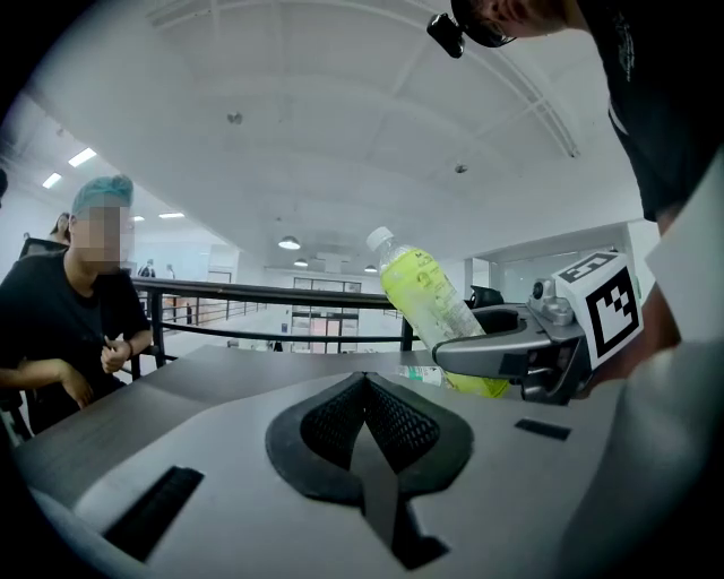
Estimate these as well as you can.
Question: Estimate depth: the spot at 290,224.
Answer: About 5012 millimetres.

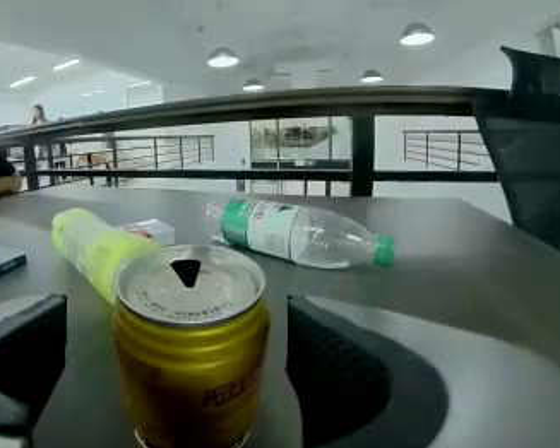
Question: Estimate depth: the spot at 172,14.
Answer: About 3419 millimetres.

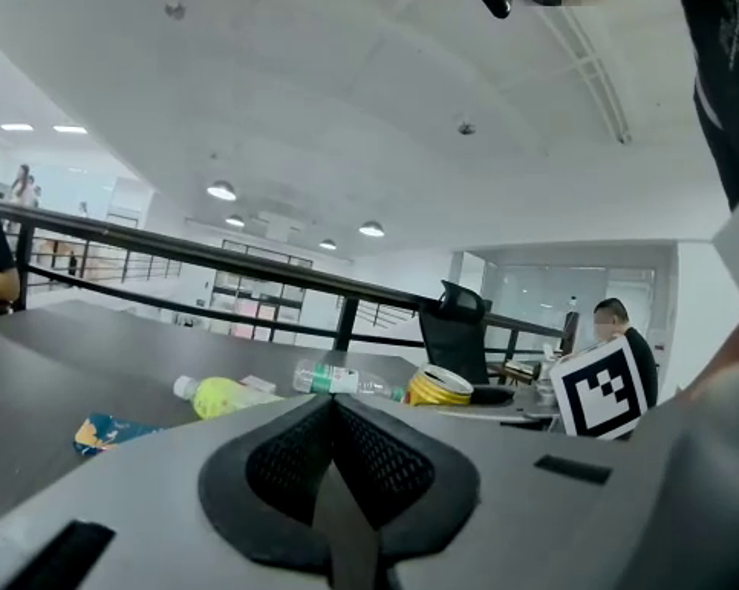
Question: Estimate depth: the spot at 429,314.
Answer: About 986 millimetres.

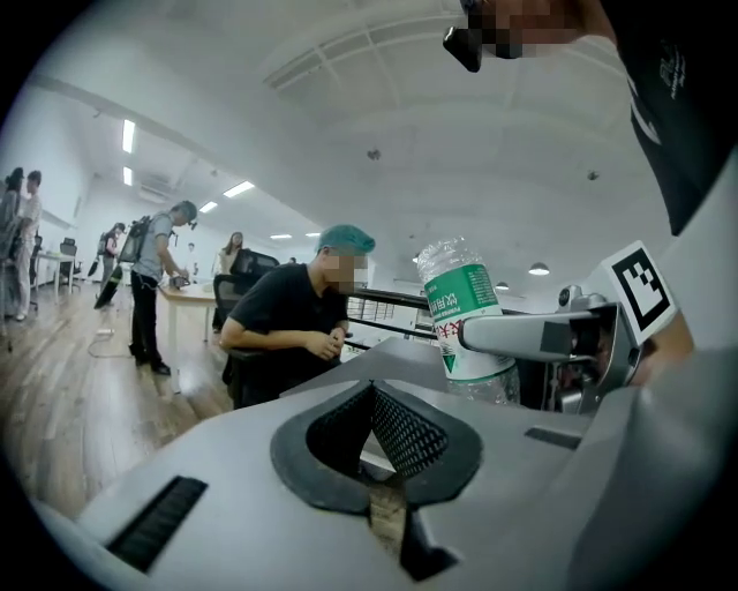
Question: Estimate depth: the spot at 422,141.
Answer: About 2313 millimetres.

